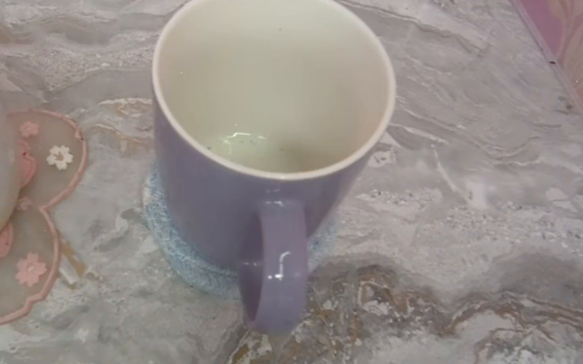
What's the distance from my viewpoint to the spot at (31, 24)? 27.9 centimetres
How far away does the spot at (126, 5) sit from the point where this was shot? 30.6 centimetres
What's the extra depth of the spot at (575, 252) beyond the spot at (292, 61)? 6.8 centimetres
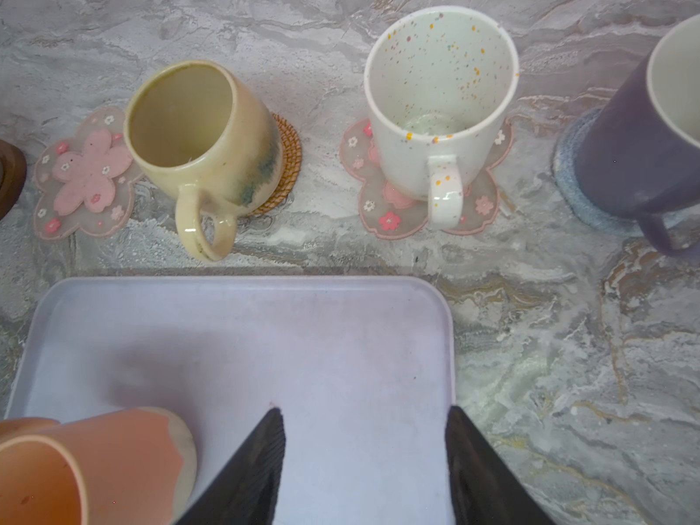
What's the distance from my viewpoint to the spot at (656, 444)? 18.8 centimetres
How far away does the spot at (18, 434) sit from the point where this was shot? 20.5 centimetres
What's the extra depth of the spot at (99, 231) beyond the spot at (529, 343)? 9.9 centimetres
